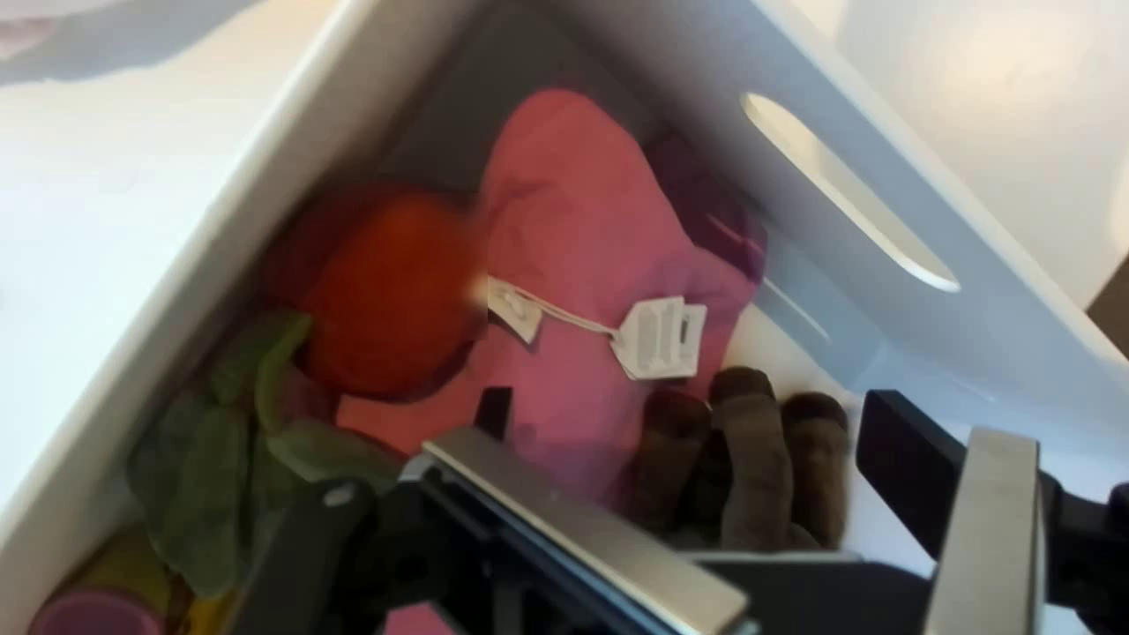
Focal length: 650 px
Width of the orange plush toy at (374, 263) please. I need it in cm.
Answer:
7.4 centimetres
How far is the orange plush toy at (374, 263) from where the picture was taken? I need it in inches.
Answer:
9.0 inches
